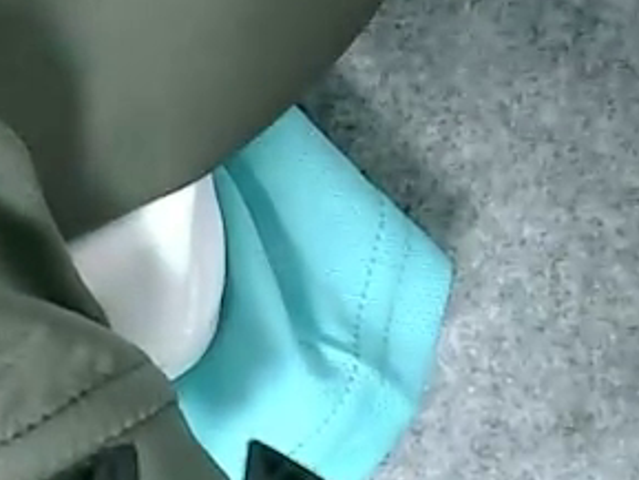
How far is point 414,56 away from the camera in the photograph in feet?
0.73

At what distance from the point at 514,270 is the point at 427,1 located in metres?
0.06

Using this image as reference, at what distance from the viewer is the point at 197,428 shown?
0.20 metres

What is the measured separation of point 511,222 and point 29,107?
0.395 feet

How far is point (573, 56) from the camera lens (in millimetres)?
224

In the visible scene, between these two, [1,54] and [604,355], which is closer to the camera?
[1,54]

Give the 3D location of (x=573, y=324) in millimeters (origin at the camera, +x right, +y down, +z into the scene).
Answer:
(57, 19, 233)

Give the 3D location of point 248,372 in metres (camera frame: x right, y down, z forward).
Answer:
(-0.013, 0.026, 0.190)

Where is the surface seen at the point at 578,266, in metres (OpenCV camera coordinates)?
(0.057, 0.006, 0.231)

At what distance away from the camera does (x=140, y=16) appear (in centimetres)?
14.7

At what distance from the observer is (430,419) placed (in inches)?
9.22

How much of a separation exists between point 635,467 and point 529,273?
52mm

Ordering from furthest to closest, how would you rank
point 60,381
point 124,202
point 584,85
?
point 584,85, point 124,202, point 60,381

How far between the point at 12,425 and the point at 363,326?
8.5 centimetres

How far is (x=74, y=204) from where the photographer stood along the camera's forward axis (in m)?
0.15

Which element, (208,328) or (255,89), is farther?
(208,328)

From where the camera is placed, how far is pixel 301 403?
0.19 m

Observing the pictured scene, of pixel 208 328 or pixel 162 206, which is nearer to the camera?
pixel 162 206

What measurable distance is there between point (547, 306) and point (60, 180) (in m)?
0.12

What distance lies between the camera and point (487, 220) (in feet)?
0.75

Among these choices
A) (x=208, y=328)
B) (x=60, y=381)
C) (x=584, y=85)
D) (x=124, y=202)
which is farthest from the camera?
(x=584, y=85)

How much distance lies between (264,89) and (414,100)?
2.91 inches

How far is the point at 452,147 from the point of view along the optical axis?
226mm
